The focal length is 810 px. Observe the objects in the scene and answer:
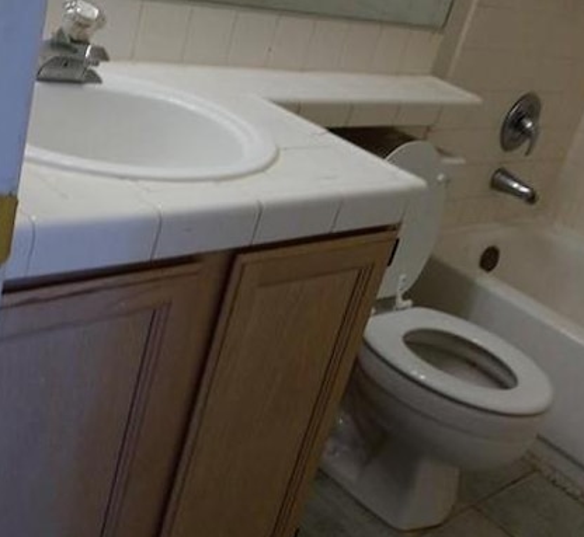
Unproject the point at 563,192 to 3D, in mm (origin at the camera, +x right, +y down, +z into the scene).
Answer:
(892, -249, 2609)

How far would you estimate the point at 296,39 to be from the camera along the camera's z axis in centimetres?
168

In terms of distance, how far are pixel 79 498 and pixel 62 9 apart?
29.3 inches

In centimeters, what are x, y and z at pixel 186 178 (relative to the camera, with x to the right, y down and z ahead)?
(-13, -11, 100)

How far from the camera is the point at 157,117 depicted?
1.33 meters

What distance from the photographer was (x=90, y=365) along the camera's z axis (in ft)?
3.11

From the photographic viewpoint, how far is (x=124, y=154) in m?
1.34

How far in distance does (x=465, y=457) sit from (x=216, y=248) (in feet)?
2.92

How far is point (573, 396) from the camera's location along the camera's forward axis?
2.03 m

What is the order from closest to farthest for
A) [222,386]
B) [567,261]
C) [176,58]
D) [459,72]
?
[222,386] < [176,58] < [459,72] < [567,261]

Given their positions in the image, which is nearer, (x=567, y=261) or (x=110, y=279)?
(x=110, y=279)

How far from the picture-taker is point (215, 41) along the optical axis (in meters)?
1.56

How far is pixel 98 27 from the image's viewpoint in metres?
1.24

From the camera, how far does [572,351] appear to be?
201cm

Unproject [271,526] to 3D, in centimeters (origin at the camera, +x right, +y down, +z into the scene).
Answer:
(-3, 44, 141)

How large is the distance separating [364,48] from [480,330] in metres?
0.70

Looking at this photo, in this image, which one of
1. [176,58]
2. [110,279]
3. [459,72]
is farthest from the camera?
[459,72]

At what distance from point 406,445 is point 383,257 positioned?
2.17ft

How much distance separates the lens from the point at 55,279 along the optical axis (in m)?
0.86

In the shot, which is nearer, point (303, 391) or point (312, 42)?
point (303, 391)

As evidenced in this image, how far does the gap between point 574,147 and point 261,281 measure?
1.81 m

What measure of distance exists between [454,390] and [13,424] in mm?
905

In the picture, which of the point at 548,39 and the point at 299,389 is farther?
the point at 548,39
